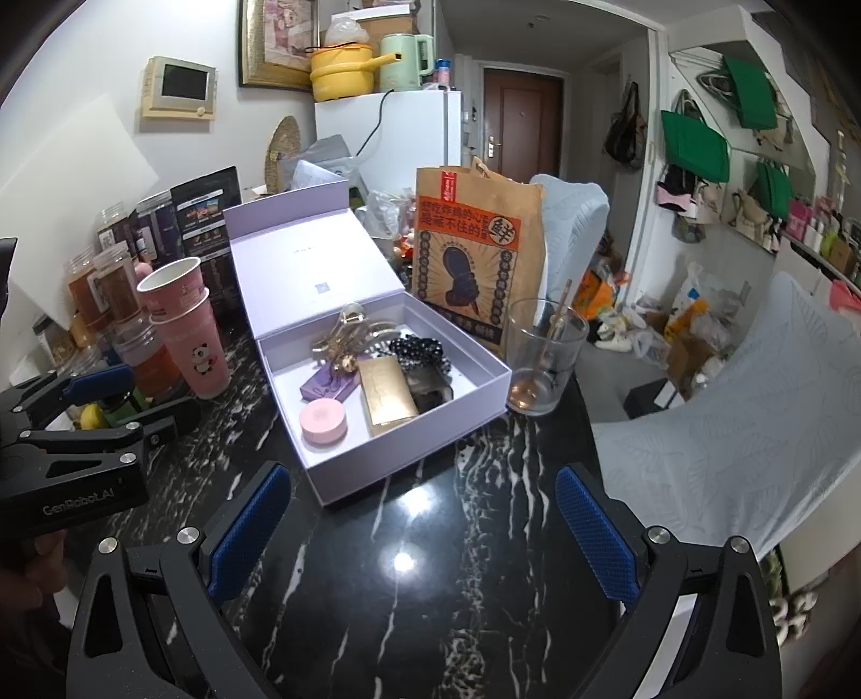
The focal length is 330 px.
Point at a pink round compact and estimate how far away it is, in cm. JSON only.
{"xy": [324, 416], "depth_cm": 32.8}
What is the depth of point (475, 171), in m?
0.359
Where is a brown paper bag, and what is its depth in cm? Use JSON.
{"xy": [479, 232], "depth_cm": 35.5}
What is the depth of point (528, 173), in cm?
325.6
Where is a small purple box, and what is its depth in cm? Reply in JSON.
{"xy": [321, 384], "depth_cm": 37.6}
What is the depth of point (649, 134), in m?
1.141
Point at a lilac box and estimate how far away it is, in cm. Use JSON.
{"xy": [303, 256], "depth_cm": 46.2}
